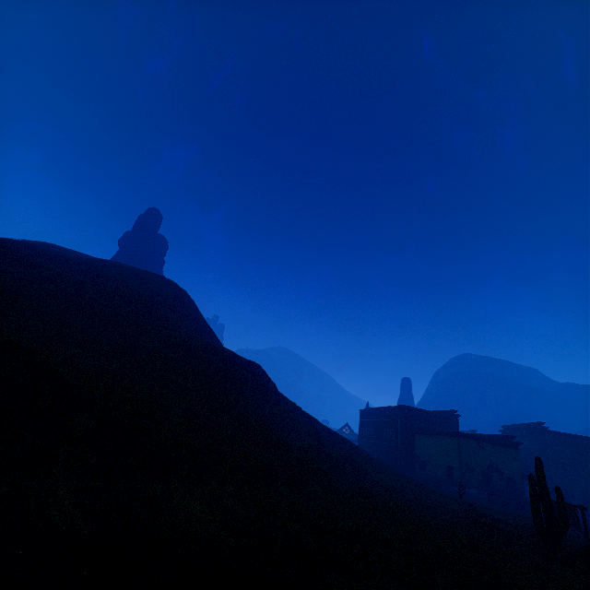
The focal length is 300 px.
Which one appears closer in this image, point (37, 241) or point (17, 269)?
point (17, 269)

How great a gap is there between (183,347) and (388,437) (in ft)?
140

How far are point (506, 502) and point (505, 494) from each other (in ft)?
3.30

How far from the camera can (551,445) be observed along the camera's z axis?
1937 inches

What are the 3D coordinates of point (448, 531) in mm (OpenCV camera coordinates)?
(7536, 11610, 14484)

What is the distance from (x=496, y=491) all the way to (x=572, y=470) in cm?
1950

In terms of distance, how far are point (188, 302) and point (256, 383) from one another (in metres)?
20.4

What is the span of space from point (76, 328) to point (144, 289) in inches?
636

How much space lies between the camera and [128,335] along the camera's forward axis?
25.5 meters

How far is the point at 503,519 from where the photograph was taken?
23875 millimetres

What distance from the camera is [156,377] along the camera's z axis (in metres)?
21.0

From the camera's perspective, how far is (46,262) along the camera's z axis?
3177 cm

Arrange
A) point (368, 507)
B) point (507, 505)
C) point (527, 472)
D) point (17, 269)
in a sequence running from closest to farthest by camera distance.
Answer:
1. point (368, 507)
2. point (17, 269)
3. point (507, 505)
4. point (527, 472)

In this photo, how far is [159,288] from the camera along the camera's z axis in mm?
42594

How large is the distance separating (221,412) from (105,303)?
17.0 metres

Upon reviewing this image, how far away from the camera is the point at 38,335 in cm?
1909

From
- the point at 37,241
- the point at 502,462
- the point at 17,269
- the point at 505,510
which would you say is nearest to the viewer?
the point at 17,269

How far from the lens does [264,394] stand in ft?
106

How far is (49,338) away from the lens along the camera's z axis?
60.8 ft

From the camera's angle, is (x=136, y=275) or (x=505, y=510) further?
(x=136, y=275)

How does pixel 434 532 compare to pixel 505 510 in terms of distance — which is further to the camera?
pixel 505 510

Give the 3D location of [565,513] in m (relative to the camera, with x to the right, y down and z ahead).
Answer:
(12.49, 10.11, 13.62)

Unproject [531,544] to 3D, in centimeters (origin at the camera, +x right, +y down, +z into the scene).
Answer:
(1205, 1271, 1503)
